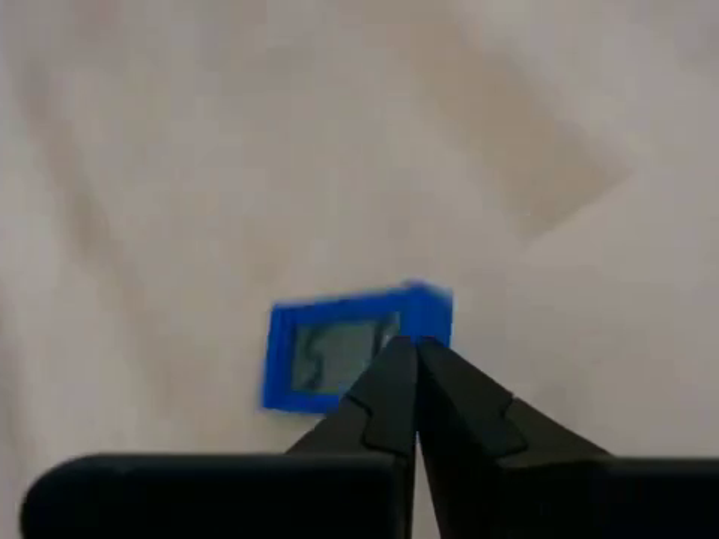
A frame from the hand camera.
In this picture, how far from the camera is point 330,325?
6.2 inches
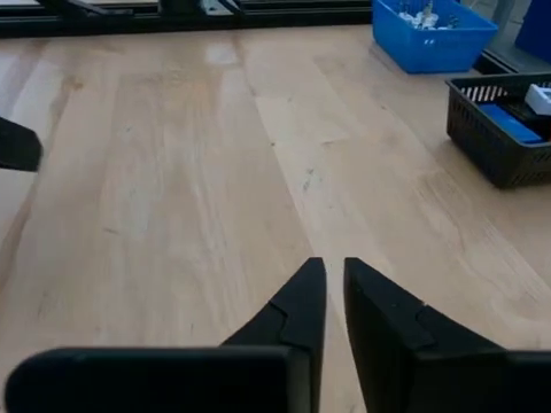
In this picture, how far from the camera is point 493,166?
11.6 inches
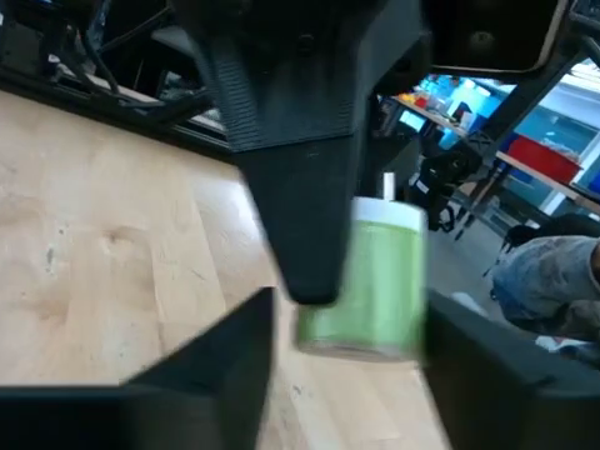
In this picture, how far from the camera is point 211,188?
16.2 inches
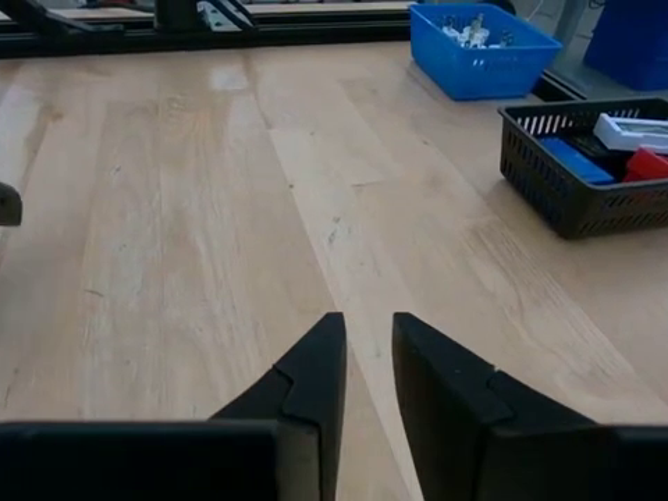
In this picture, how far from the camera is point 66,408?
8.1 inches
